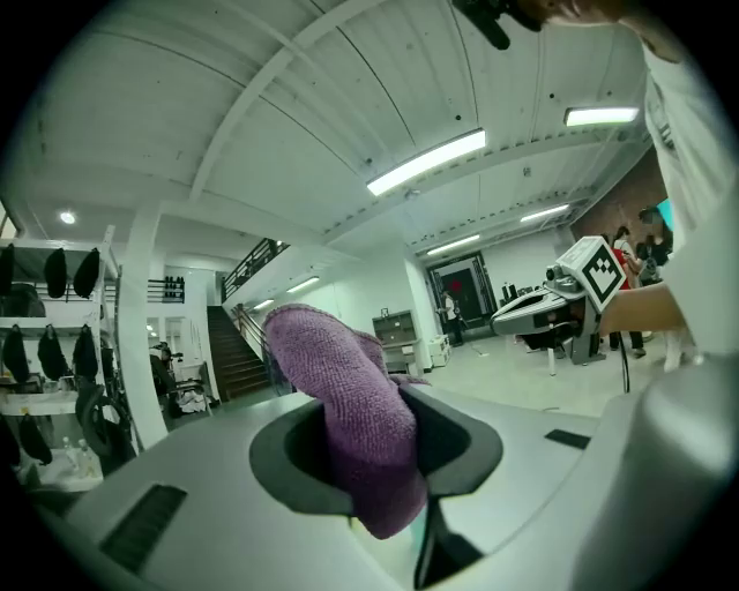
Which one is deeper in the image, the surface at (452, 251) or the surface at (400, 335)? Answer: surface at (452, 251)
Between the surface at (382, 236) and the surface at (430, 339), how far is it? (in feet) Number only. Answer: 8.1
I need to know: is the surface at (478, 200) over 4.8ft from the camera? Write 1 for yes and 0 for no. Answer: 1
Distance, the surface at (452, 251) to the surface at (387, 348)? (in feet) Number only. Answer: 10.8
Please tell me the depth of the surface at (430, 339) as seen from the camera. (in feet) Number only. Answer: 12.2
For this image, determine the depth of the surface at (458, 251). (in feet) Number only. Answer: 15.5
